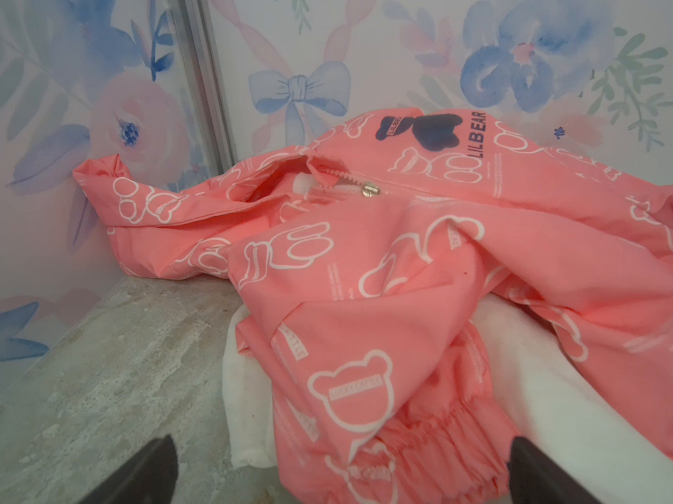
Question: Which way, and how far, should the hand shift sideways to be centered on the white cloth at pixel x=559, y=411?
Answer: About 8.6 centimetres right, I think.

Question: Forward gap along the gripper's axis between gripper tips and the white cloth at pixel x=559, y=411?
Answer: Still 3.0 centimetres.

